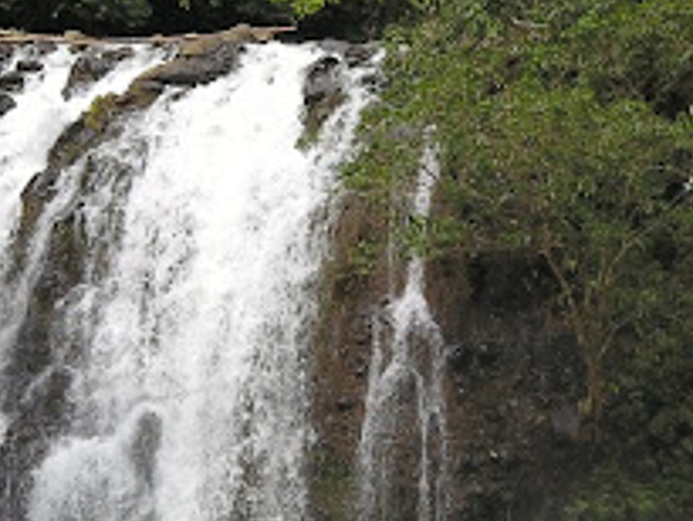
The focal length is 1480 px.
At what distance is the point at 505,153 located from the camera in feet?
40.3

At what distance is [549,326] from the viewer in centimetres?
1367

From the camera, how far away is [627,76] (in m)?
13.2

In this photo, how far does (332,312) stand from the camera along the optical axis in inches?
568

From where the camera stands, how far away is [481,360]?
1373 cm

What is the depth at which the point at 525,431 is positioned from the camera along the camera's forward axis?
13370mm

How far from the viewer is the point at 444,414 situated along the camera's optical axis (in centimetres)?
1361

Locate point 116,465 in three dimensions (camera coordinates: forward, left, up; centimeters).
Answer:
(1421, 214, -192)

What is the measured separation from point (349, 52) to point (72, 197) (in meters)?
3.82

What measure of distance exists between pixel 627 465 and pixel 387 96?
3996 mm

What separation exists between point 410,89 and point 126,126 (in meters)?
4.15

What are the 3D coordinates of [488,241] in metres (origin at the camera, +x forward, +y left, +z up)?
(13.30, -1.29, 0.17)

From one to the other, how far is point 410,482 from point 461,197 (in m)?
2.76

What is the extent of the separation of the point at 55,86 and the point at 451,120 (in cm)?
652

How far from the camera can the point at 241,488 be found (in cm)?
1400

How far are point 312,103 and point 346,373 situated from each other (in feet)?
12.3

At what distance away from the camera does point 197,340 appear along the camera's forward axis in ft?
48.3

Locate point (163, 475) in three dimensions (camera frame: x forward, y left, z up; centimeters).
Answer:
(1417, 169, -201)

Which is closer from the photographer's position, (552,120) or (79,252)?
(552,120)

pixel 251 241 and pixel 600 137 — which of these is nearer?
pixel 600 137
